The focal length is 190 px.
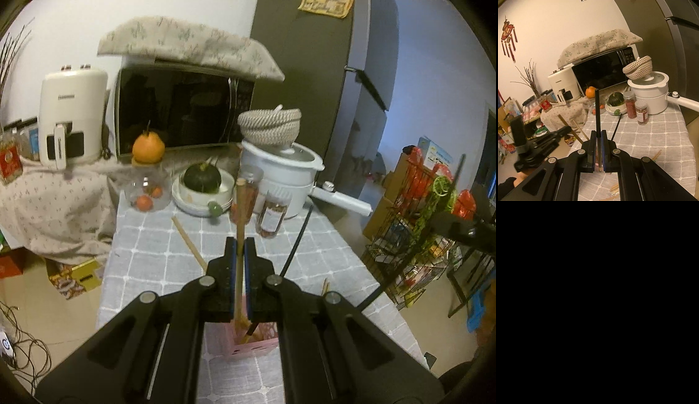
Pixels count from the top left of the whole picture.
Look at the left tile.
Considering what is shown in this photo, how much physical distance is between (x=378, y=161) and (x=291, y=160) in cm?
253.2

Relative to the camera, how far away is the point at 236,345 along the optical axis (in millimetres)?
152

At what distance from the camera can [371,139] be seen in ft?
2.671

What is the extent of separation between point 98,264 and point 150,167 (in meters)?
0.391

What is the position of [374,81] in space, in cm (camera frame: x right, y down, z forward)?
(56.3, -47.2, 53.5)

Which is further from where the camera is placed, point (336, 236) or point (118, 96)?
point (336, 236)

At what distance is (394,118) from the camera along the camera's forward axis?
6.143 ft

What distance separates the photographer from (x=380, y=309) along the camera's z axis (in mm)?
280

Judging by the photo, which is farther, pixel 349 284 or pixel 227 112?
pixel 227 112

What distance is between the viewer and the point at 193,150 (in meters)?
0.603

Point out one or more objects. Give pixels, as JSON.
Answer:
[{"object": "wooden chopstick", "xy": [239, 217]}]

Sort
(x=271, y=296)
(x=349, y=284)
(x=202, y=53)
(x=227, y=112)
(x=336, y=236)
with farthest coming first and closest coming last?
(x=227, y=112), (x=336, y=236), (x=202, y=53), (x=349, y=284), (x=271, y=296)

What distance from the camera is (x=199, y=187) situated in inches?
18.21

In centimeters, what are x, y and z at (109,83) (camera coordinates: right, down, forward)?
(-48.7, -42.2, 49.9)

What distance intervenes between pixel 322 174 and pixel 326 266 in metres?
0.376

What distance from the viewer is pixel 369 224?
3.405ft

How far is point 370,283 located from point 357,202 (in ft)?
0.784

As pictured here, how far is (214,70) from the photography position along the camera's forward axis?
475 millimetres
